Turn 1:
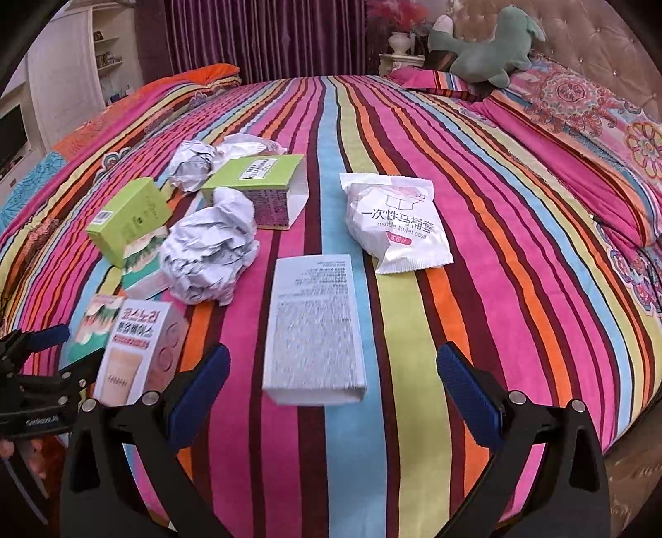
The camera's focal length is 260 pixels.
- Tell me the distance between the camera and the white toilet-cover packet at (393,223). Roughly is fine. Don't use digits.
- Seven inches
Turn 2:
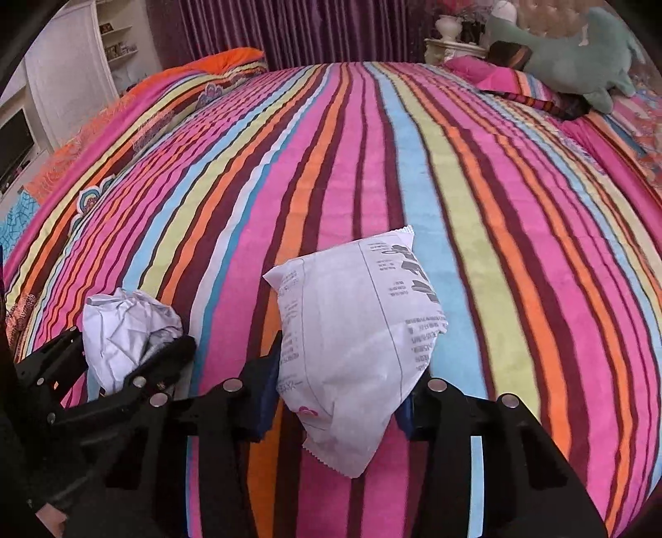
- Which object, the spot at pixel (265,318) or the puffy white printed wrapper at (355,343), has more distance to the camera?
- The spot at pixel (265,318)
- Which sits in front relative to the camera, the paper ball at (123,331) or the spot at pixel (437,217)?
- The paper ball at (123,331)
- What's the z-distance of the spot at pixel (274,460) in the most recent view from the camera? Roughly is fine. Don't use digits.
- Four inches
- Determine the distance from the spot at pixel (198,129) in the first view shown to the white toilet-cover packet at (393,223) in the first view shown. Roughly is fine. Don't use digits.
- Twenty-three inches
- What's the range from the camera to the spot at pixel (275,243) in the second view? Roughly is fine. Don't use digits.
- Seven inches
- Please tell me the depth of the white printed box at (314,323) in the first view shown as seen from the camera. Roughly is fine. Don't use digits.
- Five inches
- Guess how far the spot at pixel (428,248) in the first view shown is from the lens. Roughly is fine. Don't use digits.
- Seven inches
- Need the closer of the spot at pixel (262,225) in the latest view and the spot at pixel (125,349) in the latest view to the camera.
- The spot at pixel (125,349) in the latest view
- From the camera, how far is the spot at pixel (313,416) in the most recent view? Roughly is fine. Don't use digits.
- Three inches
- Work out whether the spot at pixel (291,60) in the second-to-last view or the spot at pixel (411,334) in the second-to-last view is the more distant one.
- The spot at pixel (291,60) in the second-to-last view
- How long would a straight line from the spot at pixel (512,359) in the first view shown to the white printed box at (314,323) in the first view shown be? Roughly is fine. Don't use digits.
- Five inches
